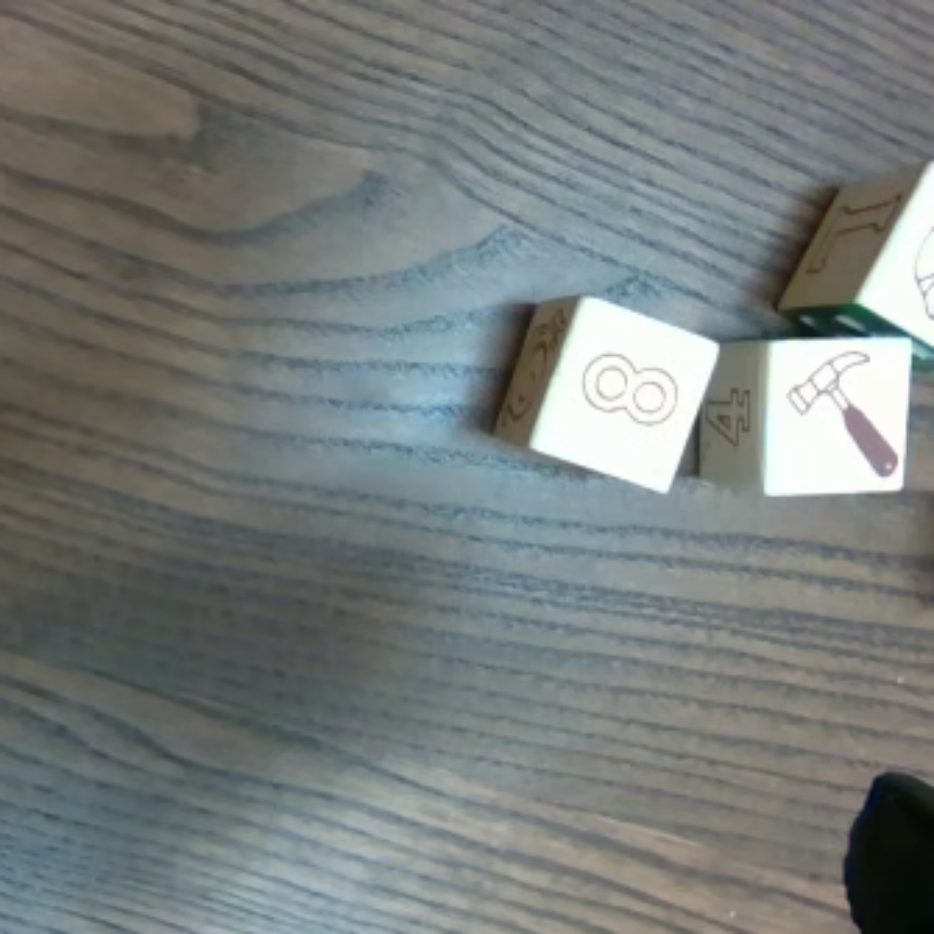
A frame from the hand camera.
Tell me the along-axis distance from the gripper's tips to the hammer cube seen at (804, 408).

approximately 3.7 in

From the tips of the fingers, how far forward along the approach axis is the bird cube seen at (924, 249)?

approximately 4.1 in

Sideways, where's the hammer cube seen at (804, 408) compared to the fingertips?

right by 3.3 in

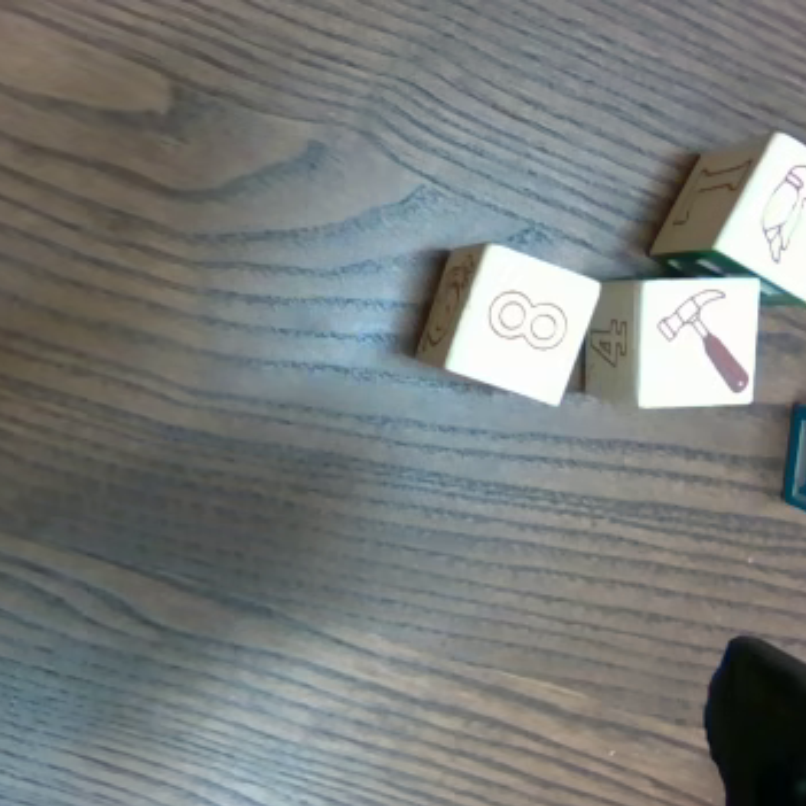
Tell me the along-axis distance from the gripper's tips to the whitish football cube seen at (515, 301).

approximately 3.7 in

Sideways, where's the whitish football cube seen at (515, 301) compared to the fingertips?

right by 1.9 in

